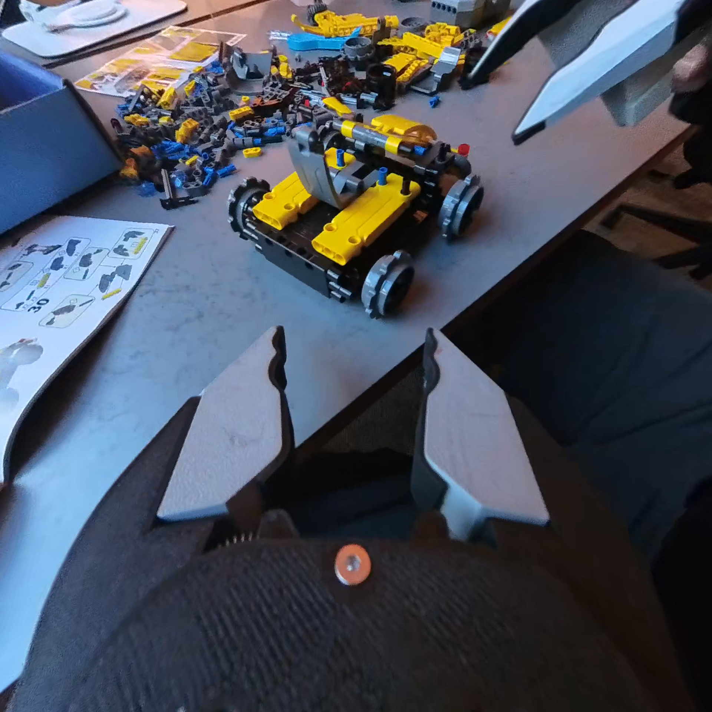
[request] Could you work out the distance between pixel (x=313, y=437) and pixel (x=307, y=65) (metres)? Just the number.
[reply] 0.403
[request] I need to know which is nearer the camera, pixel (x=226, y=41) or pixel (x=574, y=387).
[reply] pixel (x=574, y=387)
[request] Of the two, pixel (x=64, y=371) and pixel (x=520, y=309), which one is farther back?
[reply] pixel (x=520, y=309)
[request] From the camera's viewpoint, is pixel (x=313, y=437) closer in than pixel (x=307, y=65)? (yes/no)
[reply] yes
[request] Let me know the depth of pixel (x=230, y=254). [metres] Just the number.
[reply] 0.213
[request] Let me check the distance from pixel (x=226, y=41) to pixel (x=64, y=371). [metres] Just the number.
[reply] 0.472
